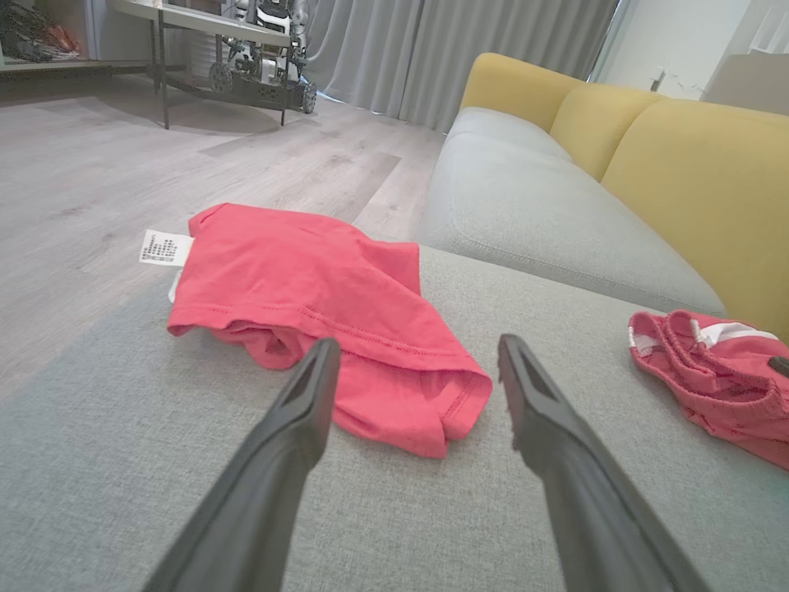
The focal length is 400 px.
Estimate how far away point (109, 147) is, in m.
1.359
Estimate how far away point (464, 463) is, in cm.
23.5
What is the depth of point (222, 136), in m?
1.756
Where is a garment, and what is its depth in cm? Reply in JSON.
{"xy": [289, 282], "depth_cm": 25.0}
